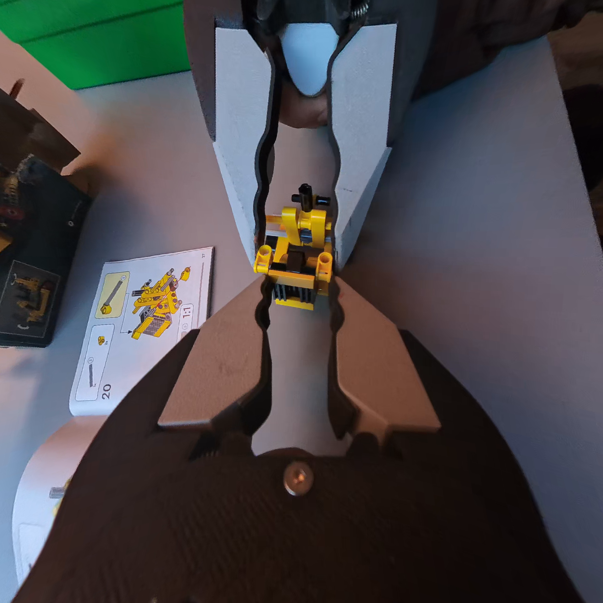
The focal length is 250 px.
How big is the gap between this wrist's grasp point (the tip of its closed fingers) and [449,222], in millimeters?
104

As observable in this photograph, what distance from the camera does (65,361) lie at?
0.647 ft

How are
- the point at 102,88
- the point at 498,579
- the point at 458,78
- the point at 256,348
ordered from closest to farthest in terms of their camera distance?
the point at 498,579, the point at 256,348, the point at 458,78, the point at 102,88

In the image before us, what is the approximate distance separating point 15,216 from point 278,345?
0.217m

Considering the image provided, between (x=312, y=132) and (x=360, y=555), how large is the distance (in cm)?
24.9

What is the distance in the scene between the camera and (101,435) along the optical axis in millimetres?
60

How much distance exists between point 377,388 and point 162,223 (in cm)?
22.3

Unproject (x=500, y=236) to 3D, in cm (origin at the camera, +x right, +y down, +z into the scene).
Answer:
(12.2, -4.0, 15.5)

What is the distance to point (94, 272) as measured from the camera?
0.218 meters

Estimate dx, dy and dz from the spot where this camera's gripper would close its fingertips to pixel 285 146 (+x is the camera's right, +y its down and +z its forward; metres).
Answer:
(-0.013, -0.115, 0.060)

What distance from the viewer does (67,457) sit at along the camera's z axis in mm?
151

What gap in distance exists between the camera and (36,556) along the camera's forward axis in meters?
0.139

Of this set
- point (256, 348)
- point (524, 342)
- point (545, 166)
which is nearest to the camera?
point (256, 348)

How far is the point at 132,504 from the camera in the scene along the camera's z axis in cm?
4.6

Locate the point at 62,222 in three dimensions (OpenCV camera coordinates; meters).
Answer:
(-0.207, -0.068, 0.220)

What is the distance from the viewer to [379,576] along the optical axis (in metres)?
0.039

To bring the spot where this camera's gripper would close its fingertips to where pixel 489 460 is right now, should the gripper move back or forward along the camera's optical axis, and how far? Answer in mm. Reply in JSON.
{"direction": "back", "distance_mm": 96}

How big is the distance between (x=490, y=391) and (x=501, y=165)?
0.146 meters

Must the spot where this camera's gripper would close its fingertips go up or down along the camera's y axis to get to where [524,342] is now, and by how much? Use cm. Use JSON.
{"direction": "down", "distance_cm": 3.7}

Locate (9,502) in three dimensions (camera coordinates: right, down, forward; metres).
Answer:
(-0.200, 0.138, 0.174)

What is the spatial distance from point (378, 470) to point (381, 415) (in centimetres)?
1.6

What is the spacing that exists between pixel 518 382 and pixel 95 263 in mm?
316

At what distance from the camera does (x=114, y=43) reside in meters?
0.250

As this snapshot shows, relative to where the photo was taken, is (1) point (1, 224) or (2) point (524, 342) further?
(1) point (1, 224)

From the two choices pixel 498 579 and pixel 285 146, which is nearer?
pixel 498 579

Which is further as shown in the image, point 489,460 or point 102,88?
point 102,88

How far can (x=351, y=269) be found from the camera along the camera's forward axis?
0.557 feet
